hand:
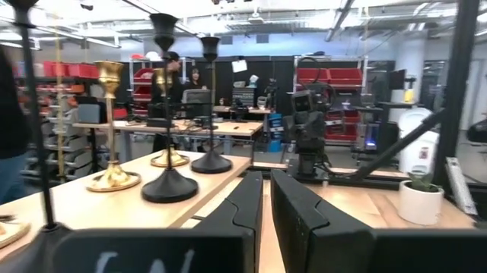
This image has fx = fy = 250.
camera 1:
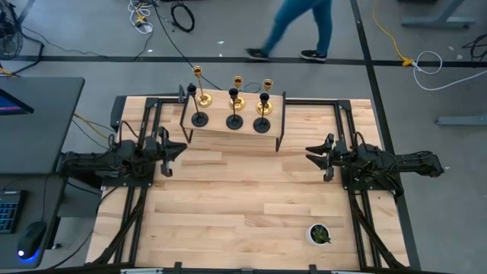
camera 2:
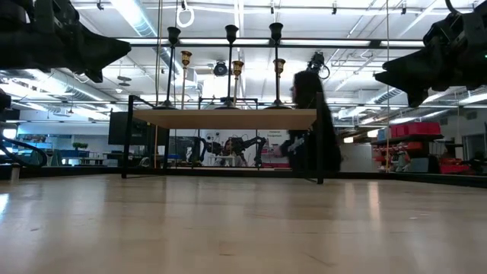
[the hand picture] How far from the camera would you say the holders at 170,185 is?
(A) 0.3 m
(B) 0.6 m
(A)
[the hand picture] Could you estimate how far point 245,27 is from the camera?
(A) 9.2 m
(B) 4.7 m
(B)
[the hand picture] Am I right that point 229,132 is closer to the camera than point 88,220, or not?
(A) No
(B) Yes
(A)
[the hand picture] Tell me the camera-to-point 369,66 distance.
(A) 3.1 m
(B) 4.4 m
(B)
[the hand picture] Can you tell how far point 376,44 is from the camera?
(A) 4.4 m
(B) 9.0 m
(A)
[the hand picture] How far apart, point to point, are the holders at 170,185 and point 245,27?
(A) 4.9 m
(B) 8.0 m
(A)
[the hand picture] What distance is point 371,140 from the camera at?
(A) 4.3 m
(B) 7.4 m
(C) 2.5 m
(A)
